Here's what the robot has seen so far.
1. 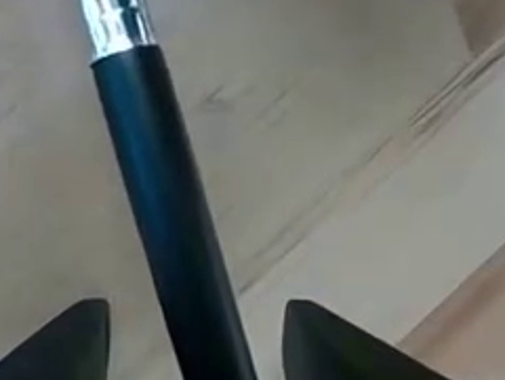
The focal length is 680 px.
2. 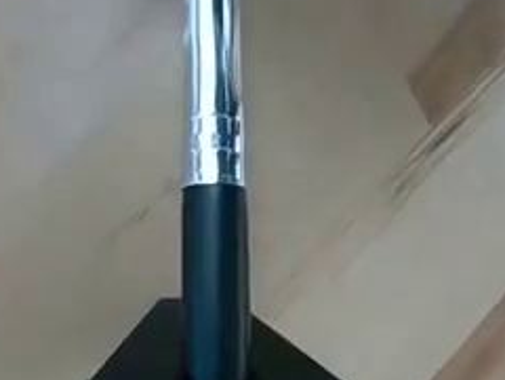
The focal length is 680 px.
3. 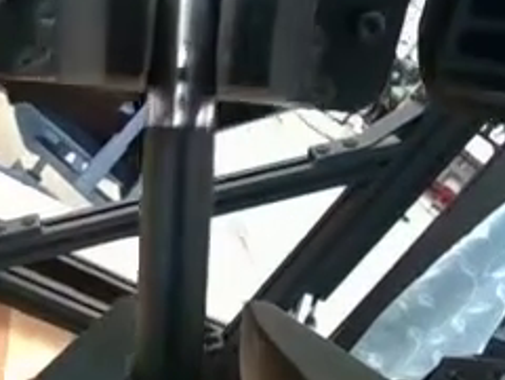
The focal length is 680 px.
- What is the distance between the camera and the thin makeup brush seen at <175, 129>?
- 3.1 inches.
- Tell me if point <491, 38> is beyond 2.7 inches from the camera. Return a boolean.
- True
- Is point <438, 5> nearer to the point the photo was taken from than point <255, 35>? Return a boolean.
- False
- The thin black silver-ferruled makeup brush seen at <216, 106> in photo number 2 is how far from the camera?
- 3.5 inches.
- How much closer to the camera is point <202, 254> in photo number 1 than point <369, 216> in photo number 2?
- 1.6 inches.
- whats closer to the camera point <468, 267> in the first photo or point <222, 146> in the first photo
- Point <222, 146> in the first photo.
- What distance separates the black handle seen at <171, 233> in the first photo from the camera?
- 3.3 inches.
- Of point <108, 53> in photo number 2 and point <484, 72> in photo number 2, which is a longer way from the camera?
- Point <484, 72> in photo number 2.
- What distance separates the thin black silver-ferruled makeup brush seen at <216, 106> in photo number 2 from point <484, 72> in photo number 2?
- 2.6 inches.
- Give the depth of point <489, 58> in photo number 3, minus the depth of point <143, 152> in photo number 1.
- 2.9 inches.
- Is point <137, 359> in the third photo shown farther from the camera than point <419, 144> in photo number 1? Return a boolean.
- False
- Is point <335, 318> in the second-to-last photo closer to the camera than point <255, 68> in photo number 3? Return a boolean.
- False
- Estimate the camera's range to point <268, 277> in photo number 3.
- 20.8 inches.
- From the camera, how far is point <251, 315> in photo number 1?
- 4.7 inches.
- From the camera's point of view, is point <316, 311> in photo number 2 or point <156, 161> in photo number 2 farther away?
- Point <316, 311> in photo number 2.
